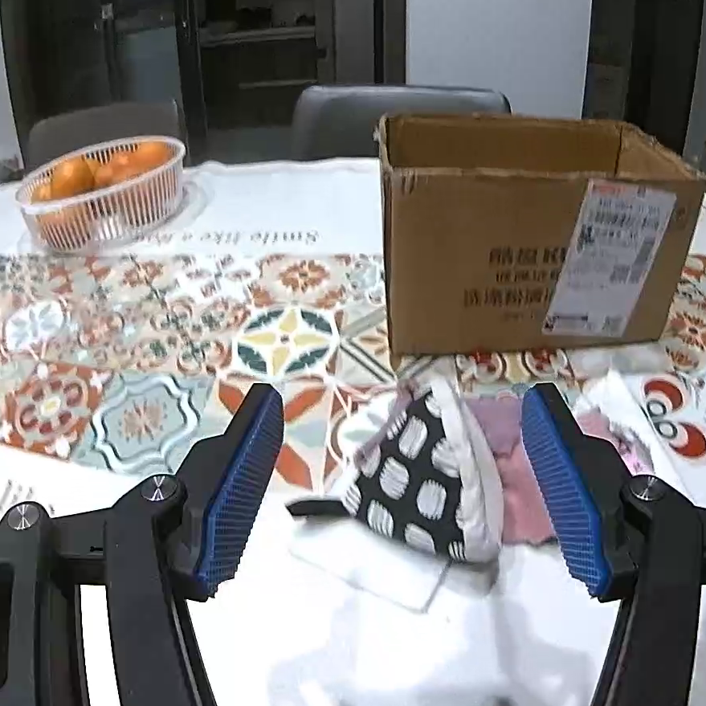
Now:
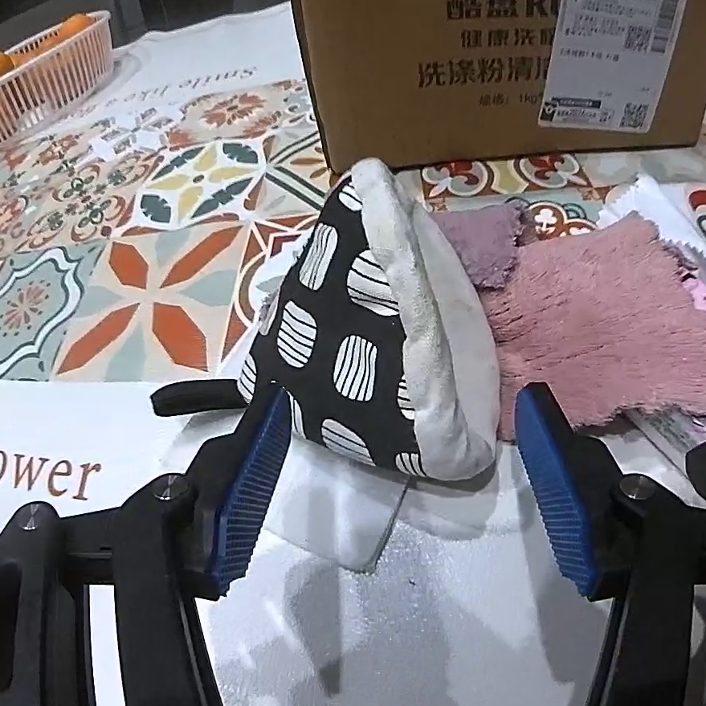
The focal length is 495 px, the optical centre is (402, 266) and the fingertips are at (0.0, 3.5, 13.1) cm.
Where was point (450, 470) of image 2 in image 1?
[480, 554]
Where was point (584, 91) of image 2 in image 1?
[577, 310]
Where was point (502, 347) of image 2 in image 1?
[506, 490]
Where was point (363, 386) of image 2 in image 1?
[436, 510]
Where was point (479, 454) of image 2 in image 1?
[494, 547]
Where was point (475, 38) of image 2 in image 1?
[505, 277]
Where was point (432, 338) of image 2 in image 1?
[477, 489]
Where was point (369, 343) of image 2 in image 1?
[441, 488]
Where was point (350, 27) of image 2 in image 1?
[423, 265]
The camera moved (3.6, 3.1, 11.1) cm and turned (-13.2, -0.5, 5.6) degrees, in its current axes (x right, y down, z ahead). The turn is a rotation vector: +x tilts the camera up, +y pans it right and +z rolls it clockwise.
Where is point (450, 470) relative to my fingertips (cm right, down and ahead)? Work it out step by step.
Same point in image 1: (480, 554)
Lens distortion: too large to triangulate
Depth by eye: about 11.3 cm
Right of the camera: about 1.2 cm
Down from the camera: about 4.9 cm
From the fingertips = (right, down, depth) - fingertips = (1.2, 4.9, 11.3) - (0.0, 3.5, 13.1) = (1.2, 1.4, -1.8) cm
If I closed now, would that point be between the fingertips? yes
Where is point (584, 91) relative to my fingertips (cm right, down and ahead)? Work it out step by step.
Same point in image 1: (577, 310)
Lens distortion: too large to triangulate
Depth by eye: about 23.7 cm
Right of the camera: about 9.6 cm
Down from the camera: about -9.2 cm
From the fingertips = (right, down, depth) - fingertips = (9.6, -9.2, 23.7) - (0.0, 3.5, 13.1) = (9.6, -12.7, 10.6) cm
If I closed now, would that point be between the fingertips? no
